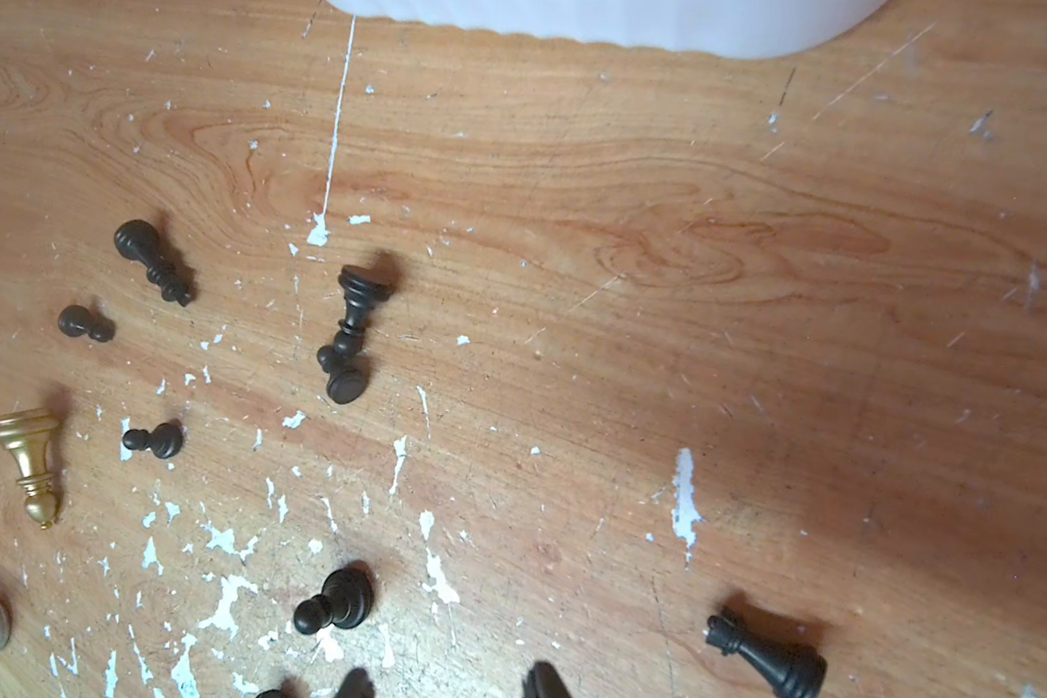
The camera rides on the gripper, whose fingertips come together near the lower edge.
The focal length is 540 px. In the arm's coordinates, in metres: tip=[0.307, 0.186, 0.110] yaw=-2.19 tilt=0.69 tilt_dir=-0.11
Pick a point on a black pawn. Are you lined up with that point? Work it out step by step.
Black pawn: pixel (333, 611)
Spot straight below the gripper: (560, 582)
Gap right in the picture ~ -0.080 m
Gap up in the picture ~ -0.013 m
Picture right, in the arm's axes = (cos(yaw), sin(yaw)) = (cos(-2.19), sin(-2.19)) = (-0.580, -0.814)
Picture up, in the arm's axes = (-sin(yaw), cos(yaw)) = (0.814, -0.580)
Move = gap right * picture right + gap up * picture up = -0.080 * (-0.580, -0.814) + (-0.013) * (0.814, -0.580) = (0.036, 0.073) m
Goal = tip + move = (0.307, 0.186) + (0.036, 0.073) = (0.343, 0.259) m
Length of the move = sqrt(0.036**2 + 0.073**2) = 0.081 m
Lined up (within 0.02 m)? 0.081 >= 0.02, so no
